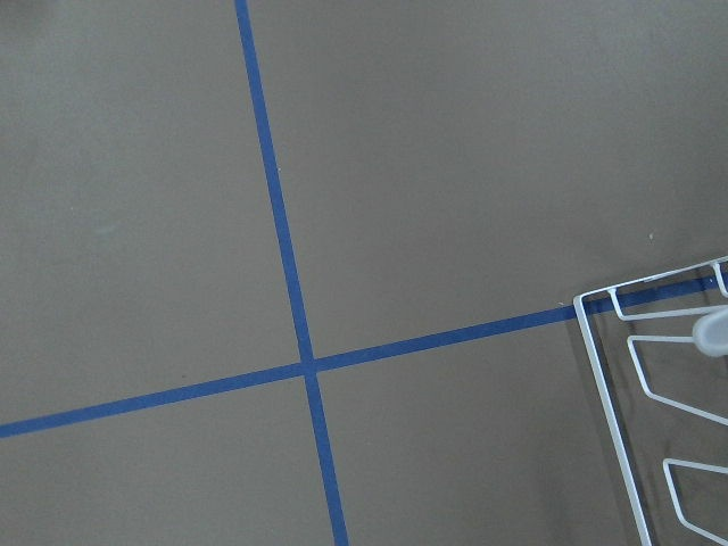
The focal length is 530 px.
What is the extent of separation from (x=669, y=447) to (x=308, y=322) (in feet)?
0.93

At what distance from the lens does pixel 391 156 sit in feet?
1.41

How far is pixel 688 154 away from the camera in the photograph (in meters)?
0.41

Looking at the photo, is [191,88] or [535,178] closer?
[535,178]

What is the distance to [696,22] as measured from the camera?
0.43 m

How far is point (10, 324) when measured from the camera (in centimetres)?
43.4

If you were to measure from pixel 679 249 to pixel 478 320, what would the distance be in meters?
0.16

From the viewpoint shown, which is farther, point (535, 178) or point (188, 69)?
point (188, 69)

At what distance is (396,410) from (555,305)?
0.479 ft

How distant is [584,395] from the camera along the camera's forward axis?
39.5cm

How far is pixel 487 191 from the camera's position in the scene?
421 millimetres

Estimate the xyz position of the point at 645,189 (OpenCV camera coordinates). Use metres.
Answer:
(0.220, -0.067, 0.413)

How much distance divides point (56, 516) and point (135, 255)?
0.21 meters

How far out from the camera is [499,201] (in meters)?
0.42

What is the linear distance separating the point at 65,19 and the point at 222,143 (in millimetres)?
190

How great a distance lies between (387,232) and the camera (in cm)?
42.2

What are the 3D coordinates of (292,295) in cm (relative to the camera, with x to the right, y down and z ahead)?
(-5.7, 1.6, 42.1)

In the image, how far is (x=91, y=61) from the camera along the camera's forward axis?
0.46m

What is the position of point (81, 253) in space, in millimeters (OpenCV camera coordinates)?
(-235, -18, 438)

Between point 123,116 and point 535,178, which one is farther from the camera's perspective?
point 123,116

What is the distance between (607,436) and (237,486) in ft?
0.92
